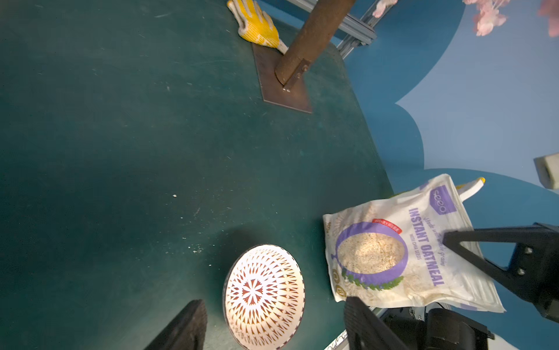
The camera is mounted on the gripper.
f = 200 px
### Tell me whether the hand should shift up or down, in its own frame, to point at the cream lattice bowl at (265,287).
down

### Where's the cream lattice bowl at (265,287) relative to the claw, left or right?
left

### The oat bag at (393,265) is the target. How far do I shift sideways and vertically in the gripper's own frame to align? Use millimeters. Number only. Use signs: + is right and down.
(162, 121)

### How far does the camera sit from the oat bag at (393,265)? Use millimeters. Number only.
269

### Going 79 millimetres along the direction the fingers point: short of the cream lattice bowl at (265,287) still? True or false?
True

